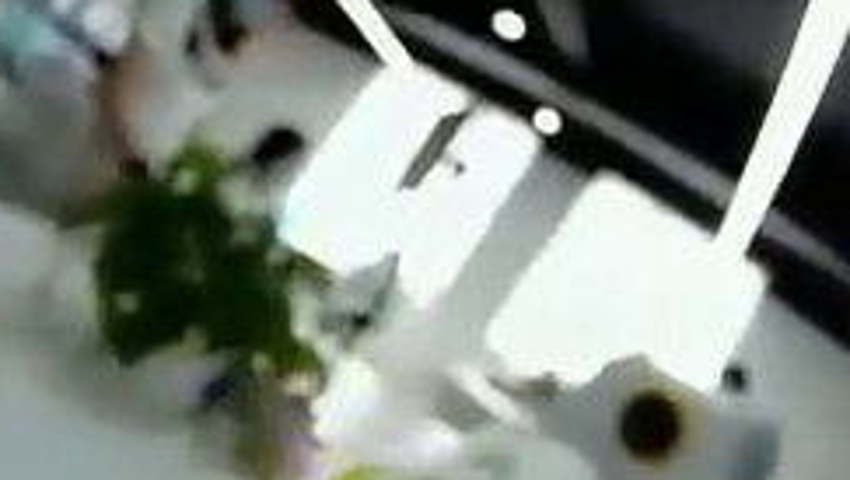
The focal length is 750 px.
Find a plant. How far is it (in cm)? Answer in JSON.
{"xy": [201, 275], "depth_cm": 82.6}
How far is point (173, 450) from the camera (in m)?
0.863
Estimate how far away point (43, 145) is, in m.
2.716
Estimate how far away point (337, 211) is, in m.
5.820
